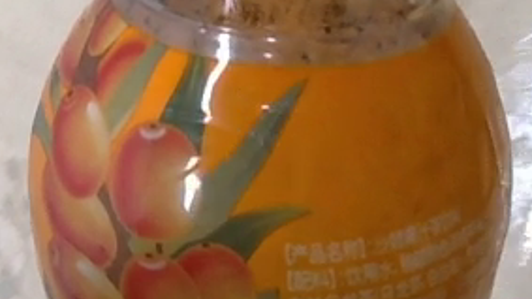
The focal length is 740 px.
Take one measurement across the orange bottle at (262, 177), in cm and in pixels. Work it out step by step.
Real size ≈ 5.6 cm
Edges: (31, 177), (508, 177)
Apparent size = 508 − 31 = 477 px
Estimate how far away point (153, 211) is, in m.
0.074
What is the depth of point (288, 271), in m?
0.073
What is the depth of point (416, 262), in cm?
7.7
